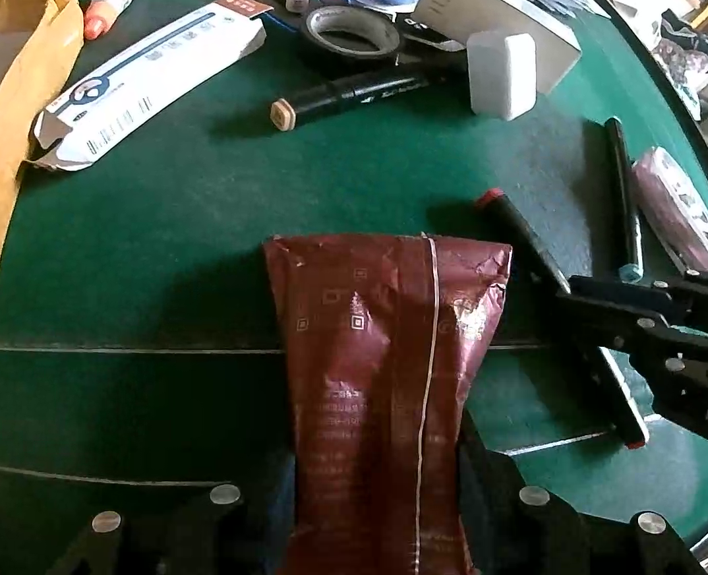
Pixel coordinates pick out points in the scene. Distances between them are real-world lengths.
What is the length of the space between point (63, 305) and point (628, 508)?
275mm

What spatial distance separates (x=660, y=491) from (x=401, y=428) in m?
0.190

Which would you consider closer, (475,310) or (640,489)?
(475,310)

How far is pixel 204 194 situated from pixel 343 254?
75mm

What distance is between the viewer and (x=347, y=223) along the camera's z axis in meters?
0.166

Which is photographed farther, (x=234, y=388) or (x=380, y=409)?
(x=234, y=388)

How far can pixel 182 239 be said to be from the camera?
14.7cm

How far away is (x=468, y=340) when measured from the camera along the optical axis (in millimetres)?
108

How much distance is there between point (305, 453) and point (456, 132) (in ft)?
0.588

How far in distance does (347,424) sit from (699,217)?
28.1 centimetres

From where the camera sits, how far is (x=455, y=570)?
82 mm

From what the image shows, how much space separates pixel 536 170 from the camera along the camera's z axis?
21.3 cm

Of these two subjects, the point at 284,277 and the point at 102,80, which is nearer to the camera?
the point at 284,277

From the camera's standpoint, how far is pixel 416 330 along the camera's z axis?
0.107 metres

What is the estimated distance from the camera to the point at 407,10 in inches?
9.58

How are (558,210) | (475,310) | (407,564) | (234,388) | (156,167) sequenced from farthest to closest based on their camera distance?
1. (558,210)
2. (156,167)
3. (234,388)
4. (475,310)
5. (407,564)

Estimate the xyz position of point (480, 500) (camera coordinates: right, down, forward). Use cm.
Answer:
(2.7, 4.5, 7.5)

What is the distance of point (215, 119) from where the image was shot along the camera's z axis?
170 mm

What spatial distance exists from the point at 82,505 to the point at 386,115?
0.709 feet

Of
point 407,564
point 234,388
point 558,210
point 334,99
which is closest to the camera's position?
point 407,564

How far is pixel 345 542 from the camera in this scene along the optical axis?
0.287ft

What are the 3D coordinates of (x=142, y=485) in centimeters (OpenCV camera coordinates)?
(-7.3, 6.4, 11.2)

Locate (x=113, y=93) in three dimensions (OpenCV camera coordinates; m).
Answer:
(-0.109, -0.090, 0.145)
